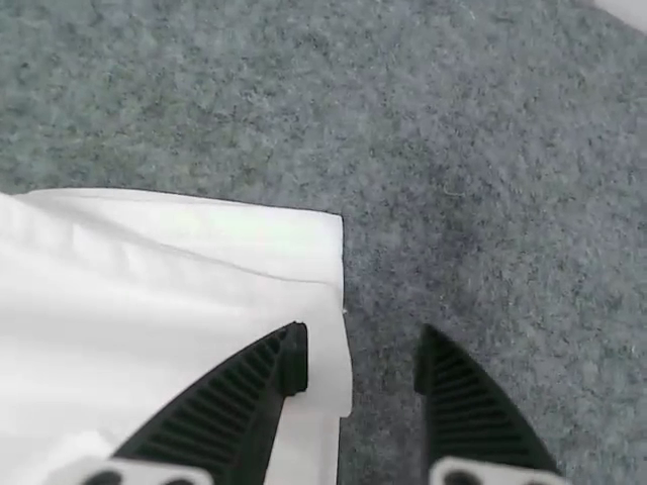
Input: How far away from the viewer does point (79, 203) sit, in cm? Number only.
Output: 14.8
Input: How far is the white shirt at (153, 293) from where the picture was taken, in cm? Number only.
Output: 14.1
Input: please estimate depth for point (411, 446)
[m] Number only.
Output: 0.164
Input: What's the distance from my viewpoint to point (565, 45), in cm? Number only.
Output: 21.6
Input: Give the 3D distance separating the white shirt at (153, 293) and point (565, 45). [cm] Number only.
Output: 21.2
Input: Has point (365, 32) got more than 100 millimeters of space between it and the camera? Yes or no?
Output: Yes
